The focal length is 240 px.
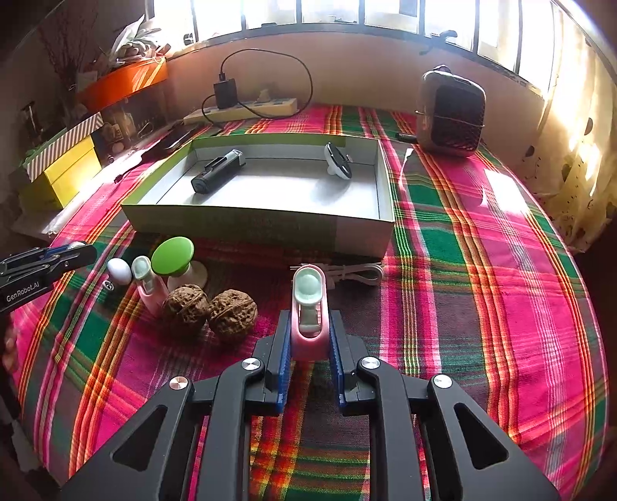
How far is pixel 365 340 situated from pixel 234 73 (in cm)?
64.1

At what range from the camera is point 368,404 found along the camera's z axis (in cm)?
6.5

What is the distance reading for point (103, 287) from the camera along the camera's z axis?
0.157 meters

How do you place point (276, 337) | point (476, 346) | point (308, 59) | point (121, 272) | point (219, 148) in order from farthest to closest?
1. point (308, 59)
2. point (219, 148)
3. point (121, 272)
4. point (476, 346)
5. point (276, 337)

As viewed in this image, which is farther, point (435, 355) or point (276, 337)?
point (435, 355)

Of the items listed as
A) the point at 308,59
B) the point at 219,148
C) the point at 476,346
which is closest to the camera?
the point at 476,346

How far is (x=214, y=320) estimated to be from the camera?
0.119 meters

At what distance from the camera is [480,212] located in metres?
0.210

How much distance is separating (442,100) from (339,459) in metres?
0.394

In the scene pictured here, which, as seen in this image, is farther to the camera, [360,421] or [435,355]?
[435,355]

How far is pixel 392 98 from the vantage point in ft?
1.454

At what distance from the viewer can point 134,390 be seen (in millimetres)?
105

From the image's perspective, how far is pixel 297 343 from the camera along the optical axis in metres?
0.105

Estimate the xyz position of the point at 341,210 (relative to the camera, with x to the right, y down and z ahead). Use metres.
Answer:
(0.030, -0.043, 0.205)

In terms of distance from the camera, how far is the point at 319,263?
167mm

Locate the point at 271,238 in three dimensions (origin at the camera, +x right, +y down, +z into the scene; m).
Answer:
(-0.026, -0.015, 0.172)

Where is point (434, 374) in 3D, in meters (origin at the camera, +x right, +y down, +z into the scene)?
(0.075, 0.068, 0.112)

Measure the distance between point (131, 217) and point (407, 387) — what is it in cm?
25.0

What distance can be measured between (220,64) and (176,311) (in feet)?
2.047

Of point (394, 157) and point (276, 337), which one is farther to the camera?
point (394, 157)

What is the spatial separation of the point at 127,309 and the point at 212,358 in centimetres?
8.9

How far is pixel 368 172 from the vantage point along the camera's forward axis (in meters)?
0.246

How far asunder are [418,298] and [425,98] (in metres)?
0.290
